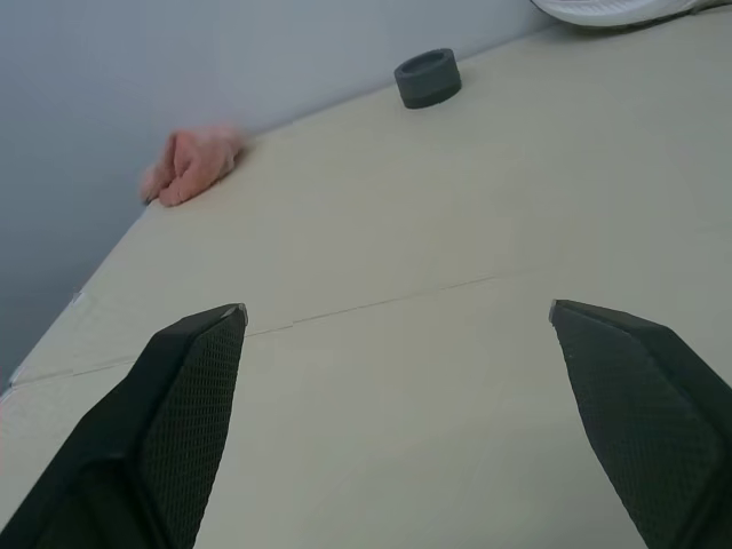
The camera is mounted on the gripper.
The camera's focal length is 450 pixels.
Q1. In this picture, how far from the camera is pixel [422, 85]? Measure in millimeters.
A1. 449

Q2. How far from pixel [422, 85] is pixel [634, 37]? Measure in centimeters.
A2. 19.2

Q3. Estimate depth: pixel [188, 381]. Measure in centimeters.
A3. 7.0

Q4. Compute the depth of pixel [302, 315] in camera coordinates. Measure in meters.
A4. 0.280

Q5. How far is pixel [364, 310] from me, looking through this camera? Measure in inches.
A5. 10.3

